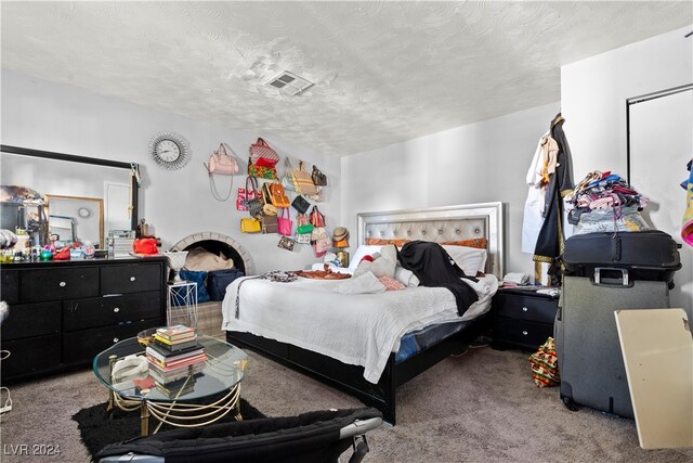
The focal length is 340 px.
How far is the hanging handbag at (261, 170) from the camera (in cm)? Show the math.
Edges: (248, 165), (276, 171)
Physical span ≈ 38.8 cm
Span in the image = √((276 - 248)² + (171 - 165)²) = 29 px
Depth = focal length · physical span / span in the image = 340 · 38.8 / 29 = 454.9 cm
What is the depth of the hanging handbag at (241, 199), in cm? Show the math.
Edges: (240, 187), (241, 211)
Physical span ≈ 29.7 cm
Span in the image = √((241 - 240)² + (211 - 187)²) = 24 px
Depth = focal length · physical span / span in the image = 340 · 29.7 / 24 = 420.8 cm
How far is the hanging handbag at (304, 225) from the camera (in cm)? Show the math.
Edges: (304, 214), (304, 234)
Physical span ≈ 29.9 cm
Span in the image = 234 - 214 = 20 px
Depth = focal length · physical span / span in the image = 340 · 29.9 / 20 = 508.3 cm
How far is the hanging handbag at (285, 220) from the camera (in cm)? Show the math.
Edges: (285, 208), (285, 236)
Physical span ≈ 39.4 cm
Span in the image = 236 - 208 = 28 px
Depth = focal length · physical span / span in the image = 340 · 39.4 / 28 = 478.4 cm
